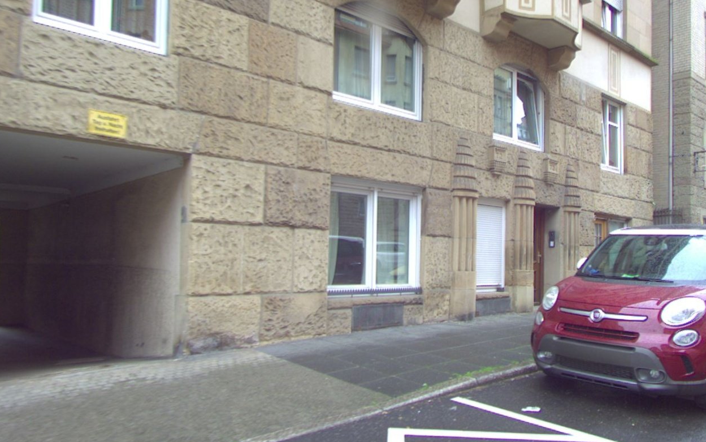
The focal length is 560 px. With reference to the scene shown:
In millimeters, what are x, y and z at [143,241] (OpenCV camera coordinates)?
(-2853, 267, 7664)

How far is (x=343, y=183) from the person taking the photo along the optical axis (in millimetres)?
8343

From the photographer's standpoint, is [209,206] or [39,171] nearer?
[209,206]

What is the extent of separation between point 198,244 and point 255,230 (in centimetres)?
79

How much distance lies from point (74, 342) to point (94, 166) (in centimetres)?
363

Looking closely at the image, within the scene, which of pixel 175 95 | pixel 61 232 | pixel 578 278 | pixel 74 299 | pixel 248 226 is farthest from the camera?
pixel 61 232

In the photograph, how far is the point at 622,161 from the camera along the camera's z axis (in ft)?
47.3

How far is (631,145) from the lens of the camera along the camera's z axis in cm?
1435

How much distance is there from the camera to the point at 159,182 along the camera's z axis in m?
7.38

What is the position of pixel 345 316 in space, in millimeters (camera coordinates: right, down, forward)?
(-115, 1318, 8028)

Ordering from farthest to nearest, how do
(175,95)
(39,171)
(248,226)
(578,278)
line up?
(39,171), (248,226), (175,95), (578,278)

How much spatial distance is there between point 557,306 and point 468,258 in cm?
413

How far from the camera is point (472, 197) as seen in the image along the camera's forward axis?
382 inches

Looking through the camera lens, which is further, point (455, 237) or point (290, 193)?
point (455, 237)

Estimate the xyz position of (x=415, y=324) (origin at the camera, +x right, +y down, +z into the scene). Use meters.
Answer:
(0.98, 1.56, 8.79)

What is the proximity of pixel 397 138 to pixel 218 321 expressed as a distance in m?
3.93

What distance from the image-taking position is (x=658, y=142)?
18.1m

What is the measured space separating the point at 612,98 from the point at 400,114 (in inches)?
308

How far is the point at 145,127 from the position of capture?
6231mm

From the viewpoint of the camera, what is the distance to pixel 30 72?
18.1ft

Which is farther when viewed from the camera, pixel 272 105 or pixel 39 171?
pixel 39 171

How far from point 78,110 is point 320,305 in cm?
379

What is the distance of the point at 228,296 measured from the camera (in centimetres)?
684
